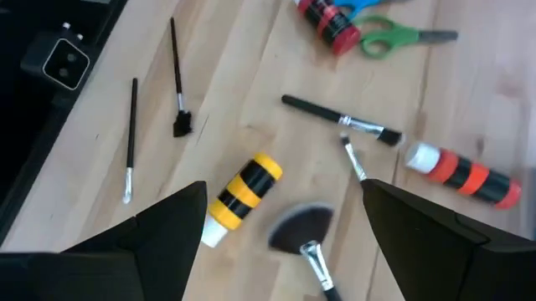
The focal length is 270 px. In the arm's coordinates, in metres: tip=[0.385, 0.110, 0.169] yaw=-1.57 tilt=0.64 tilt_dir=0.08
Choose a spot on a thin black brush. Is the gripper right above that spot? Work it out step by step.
Thin black brush: pixel (182, 120)
Where the gripper would land: (288, 212)
Error right in the picture ≈ -0.112 m
Error up in the picture ≈ 0.097 m
Picture right, in the arm's axes = (cos(yaw), sin(yaw)) = (cos(-1.57), sin(-1.57)) = (0.001, -1.000)
Picture up, in the arm's axes = (-sin(yaw), cos(yaw)) = (1.000, 0.001)
Move = error right × picture right + error up × picture up = -0.112 × (0.001, -1.000) + 0.097 × (1.000, 0.001) = (0.097, 0.112) m
New position = tip + move = (0.385, 0.110) + (0.097, 0.112) = (0.482, 0.222) m
Length of the move = √(0.097² + 0.112²) = 0.148 m
Lined up (within 0.02 m)? 0.148 ≥ 0.02, so no
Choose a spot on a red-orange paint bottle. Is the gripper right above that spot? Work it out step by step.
Red-orange paint bottle: pixel (449, 170)
Where the gripper would land: (288, 212)
Error right in the picture ≈ 0.153 m
Error up in the picture ≈ 0.038 m
Picture right, in the arm's axes = (cos(yaw), sin(yaw)) = (cos(-1.57), sin(-1.57)) = (0.001, -1.000)
Picture up, in the arm's axes = (-sin(yaw), cos(yaw)) = (1.000, 0.001)
Move = error right × picture right + error up × picture up = 0.153 × (0.001, -1.000) + 0.038 × (1.000, 0.001) = (0.038, -0.153) m
New position = tip + move = (0.385, 0.110) + (0.038, -0.153) = (0.423, -0.043) m
Length of the move = √(0.038² + (-0.153)²) = 0.158 m
Lined up (within 0.02 m)? 0.158 ≥ 0.02, so no
